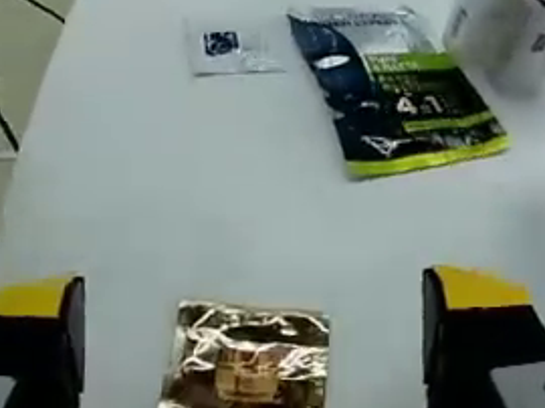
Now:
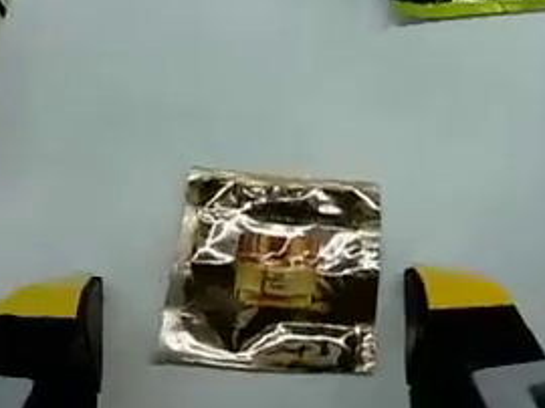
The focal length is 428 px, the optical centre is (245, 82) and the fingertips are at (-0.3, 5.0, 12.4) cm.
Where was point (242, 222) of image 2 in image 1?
[220, 339]
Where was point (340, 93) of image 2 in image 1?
[300, 242]
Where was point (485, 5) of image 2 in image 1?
[432, 157]
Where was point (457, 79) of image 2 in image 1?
[399, 227]
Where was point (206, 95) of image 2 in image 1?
[193, 241]
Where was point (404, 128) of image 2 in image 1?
[352, 268]
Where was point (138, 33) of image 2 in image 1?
[136, 184]
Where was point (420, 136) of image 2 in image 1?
[365, 275]
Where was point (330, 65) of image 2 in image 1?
[293, 218]
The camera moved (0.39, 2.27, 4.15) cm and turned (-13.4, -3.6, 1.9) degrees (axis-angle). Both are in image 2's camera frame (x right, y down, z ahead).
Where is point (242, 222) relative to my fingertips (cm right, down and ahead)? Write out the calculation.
Match in image 1: (220, 339)
Lens distortion: too large to triangulate
Depth by eye ≈ 12.3 cm
Right of the camera ≈ -0.1 cm
Down from the camera ≈ 4.2 cm
Offset = (right, down, depth) - fingertips = (-0.1, 4.2, 12.3) - (-0.3, 5.0, 12.4) = (0.2, -0.8, -0.1) cm
Between the fingers? yes
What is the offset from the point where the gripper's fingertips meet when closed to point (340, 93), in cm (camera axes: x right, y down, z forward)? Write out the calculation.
Match in image 1: (300, 242)
Lens distortion: too large to triangulate
Depth by eye ≈ 15.0 cm
Right of the camera = (x - centre x) * depth / focal length = (340 - 245) * 15.0 / 428 = 3.3 cm
Down from the camera = (y - centre y) * depth / focal length = (93 - 82) * 15.0 / 428 = 0.4 cm
Offset = (right, down, depth) - fingertips = (3.3, 0.4, 15.0) - (-0.3, 5.0, 12.4) = (3.6, -4.6, 2.6) cm
Between the fingers? no
